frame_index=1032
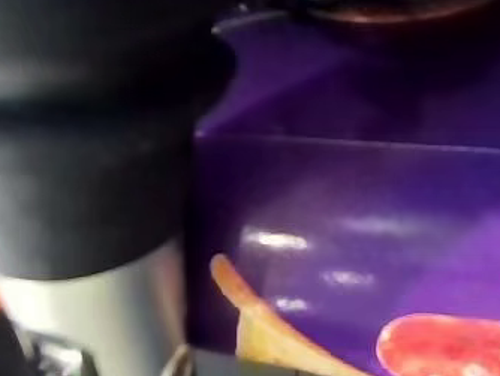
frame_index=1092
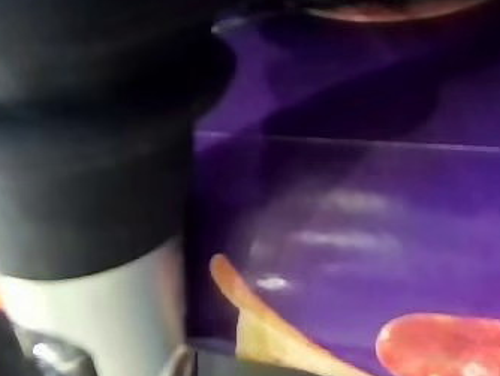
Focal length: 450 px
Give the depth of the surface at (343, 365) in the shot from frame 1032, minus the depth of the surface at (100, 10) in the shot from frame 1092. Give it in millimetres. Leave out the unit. 31
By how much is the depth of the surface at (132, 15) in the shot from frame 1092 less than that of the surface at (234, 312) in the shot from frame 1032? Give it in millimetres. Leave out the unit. 34
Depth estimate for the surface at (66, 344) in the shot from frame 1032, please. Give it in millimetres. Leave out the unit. 73
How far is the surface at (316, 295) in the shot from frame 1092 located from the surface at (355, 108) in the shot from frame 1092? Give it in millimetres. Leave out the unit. 32
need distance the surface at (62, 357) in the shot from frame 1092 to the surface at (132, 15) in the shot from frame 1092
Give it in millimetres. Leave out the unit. 55
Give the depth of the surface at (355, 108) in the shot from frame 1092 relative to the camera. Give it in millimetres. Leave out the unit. 73
